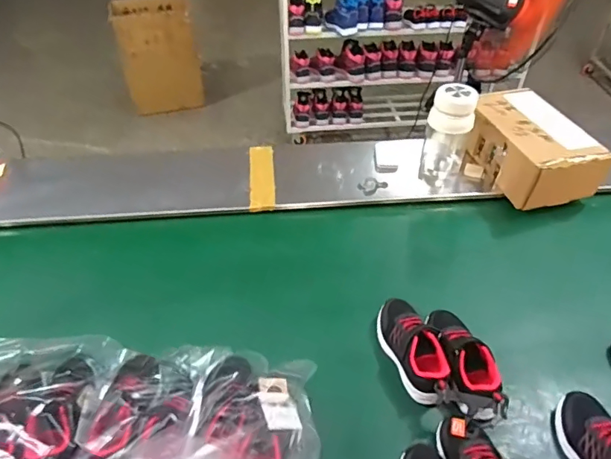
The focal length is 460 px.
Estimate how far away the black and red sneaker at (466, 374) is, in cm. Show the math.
Edge pixels: (449, 311), (483, 423)
Physical size parallel to the image plane ≈ 19.3 cm
Size in the image = √((483 - 449)² + (423 - 311)²) = 117 px
Distance from the camera = focal length · physical size / size in the image = 460 · 19.3 / 117 = 75.9 cm
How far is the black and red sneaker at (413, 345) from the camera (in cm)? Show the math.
Edge pixels: (384, 303), (440, 401)
Physical size parallel to the image plane ≈ 18.8 cm
Size in the image = √((440 - 384)² + (401 - 303)²) = 113 px
Distance from the camera = focal length · physical size / size in the image = 460 · 18.8 / 113 = 76.5 cm
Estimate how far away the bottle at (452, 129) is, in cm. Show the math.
Edge pixels: (462, 83), (431, 186)
Physical size parallel to the image plane ≈ 25.1 cm
Size in the image = √((462 - 431)² + (186 - 83)²) = 108 px
Distance from the camera = focal length · physical size / size in the image = 460 · 25.1 / 108 = 106.9 cm
